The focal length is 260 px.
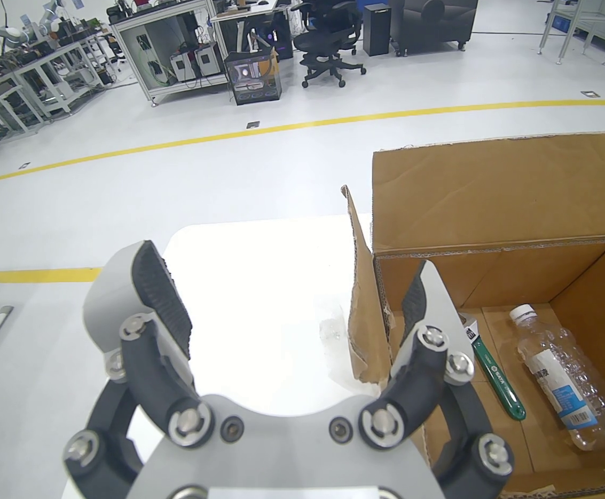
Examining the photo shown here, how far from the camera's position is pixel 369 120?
2074 mm

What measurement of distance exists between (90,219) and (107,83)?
11.979ft

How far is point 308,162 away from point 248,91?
132.0 cm

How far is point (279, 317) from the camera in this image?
0.453m

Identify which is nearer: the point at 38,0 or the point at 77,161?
the point at 77,161

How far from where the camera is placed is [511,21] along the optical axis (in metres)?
3.432

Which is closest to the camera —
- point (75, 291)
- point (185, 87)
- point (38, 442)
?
point (38, 442)

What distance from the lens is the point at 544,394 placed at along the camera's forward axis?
0.335 m

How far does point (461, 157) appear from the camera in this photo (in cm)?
26.9

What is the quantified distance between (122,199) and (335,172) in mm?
1569

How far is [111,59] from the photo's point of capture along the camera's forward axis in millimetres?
4490

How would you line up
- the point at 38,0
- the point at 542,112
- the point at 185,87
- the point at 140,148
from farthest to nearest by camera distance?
the point at 38,0, the point at 185,87, the point at 140,148, the point at 542,112

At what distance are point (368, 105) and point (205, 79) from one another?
1.805 m

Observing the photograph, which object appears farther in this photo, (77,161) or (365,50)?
(365,50)

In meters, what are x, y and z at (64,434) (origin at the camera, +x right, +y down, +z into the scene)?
(-0.958, 0.747, 0.892)

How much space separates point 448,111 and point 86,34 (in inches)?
216.28

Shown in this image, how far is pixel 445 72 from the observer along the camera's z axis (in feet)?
8.237

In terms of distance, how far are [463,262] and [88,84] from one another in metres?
5.339

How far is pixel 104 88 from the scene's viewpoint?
12.063 feet

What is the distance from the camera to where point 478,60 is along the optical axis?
2.664 m

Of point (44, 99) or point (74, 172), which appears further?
point (44, 99)

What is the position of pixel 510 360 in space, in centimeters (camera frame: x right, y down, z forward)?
(30.5, 16.2, 36.9)

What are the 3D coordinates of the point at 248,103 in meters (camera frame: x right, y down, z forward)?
(-0.550, -1.496, 2.550)
